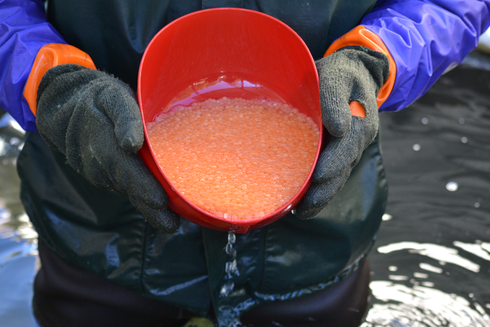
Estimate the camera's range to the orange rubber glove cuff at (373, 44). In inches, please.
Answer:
28.3 in
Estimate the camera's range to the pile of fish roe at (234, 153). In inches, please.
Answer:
26.8 in
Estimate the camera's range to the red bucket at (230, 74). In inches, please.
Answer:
30.0 in
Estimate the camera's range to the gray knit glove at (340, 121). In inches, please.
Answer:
24.2 in
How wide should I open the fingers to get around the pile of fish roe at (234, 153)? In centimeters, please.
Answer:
17.0 cm
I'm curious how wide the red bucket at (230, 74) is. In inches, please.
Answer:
8.0 in
